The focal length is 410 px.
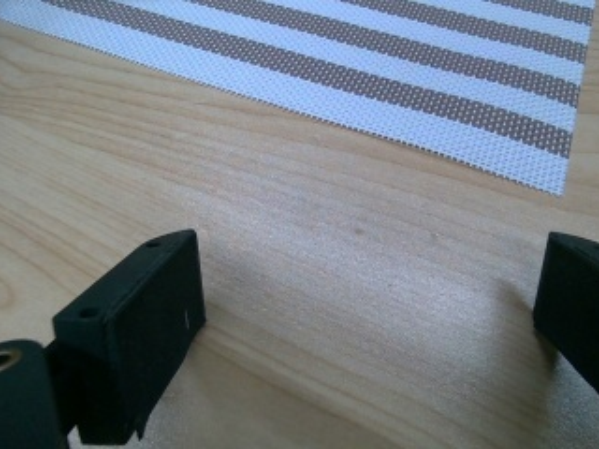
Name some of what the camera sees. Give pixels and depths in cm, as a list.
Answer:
- placemat (358, 64): 14.3 cm

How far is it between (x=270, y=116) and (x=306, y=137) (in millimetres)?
15

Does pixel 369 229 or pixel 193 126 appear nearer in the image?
pixel 369 229

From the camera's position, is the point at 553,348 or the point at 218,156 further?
the point at 218,156

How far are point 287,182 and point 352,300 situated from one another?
1.61 inches

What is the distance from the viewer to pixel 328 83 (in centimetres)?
14.0

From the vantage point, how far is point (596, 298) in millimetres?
68

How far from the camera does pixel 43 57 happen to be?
0.511 ft

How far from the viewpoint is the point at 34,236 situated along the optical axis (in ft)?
0.394

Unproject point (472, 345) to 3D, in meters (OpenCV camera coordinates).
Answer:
(0.042, 0.030, 0.096)

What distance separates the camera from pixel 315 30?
0.153 meters

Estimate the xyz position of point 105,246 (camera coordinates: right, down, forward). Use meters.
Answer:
(-0.053, 0.006, 0.117)

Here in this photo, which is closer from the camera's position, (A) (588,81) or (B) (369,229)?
(B) (369,229)

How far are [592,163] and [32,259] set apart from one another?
16.5cm

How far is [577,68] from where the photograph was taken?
13.6 centimetres

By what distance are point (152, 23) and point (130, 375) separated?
0.467 ft

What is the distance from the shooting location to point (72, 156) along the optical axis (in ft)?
0.436

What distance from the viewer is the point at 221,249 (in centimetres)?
11.4
